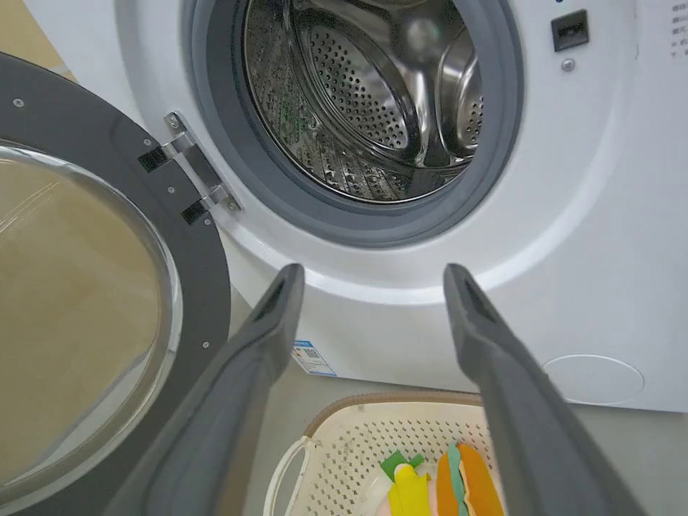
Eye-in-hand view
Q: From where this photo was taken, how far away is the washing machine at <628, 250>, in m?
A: 0.287 meters.
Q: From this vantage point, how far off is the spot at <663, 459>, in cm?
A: 38.4 centimeters.
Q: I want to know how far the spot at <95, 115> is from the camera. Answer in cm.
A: 36.8 centimeters.
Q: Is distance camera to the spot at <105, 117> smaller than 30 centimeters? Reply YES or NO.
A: NO.
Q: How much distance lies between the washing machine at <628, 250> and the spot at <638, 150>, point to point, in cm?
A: 9.4 centimeters.
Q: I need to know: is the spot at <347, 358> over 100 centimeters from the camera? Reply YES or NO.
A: NO.
